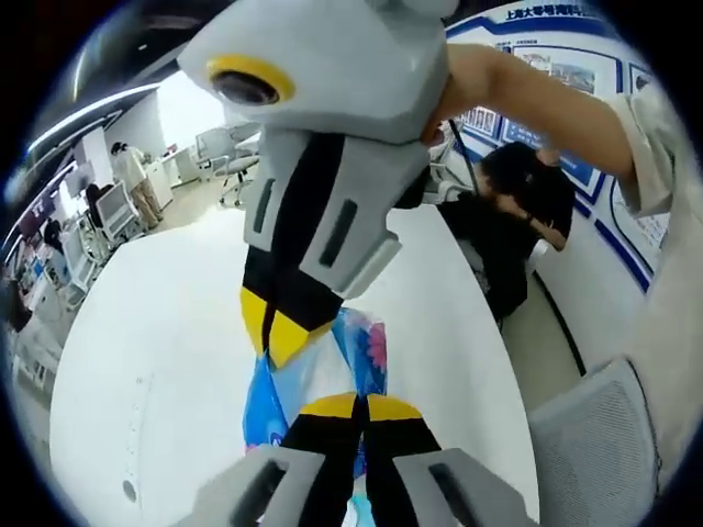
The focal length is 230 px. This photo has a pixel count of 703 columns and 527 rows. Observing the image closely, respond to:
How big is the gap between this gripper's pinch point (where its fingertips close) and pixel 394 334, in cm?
20.1

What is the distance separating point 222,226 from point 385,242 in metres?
0.599

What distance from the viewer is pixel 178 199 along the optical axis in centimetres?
260.1

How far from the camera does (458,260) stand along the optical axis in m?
0.425

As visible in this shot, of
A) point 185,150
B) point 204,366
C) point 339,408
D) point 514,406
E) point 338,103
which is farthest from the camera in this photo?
point 185,150

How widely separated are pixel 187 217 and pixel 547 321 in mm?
3706

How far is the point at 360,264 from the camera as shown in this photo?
0.087 metres

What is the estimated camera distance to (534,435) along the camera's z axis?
0.199 m

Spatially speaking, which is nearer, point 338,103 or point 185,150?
point 338,103

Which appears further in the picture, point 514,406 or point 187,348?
point 187,348

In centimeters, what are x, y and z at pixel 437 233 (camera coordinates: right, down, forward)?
(16.7, -11.8, 48.6)

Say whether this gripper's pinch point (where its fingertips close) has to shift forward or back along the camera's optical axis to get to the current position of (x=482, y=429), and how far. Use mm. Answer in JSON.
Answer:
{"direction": "forward", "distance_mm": 94}

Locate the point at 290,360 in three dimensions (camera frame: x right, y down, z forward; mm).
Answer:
(-37, 39, 112)

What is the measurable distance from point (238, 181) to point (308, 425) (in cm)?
325.6

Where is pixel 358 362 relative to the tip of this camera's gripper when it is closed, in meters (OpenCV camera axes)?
(0.000, -0.007, 0.003)

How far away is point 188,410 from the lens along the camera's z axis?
22.1 cm

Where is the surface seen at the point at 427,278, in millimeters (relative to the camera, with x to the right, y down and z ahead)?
(114, -14, 393)

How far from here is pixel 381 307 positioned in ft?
1.145

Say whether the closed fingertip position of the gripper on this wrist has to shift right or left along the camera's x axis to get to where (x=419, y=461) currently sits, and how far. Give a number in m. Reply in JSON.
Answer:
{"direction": "right", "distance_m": 0.019}

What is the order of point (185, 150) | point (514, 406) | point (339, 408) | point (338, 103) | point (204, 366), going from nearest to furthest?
point (338, 103) → point (339, 408) → point (514, 406) → point (204, 366) → point (185, 150)

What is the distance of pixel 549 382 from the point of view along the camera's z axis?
3.055 ft

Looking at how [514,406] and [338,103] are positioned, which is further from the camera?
[514,406]

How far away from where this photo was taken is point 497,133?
1.578m

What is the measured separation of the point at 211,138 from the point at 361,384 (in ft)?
12.273

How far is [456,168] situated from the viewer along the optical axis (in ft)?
8.203

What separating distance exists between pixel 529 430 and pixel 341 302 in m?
0.325

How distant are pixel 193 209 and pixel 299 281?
3219 mm
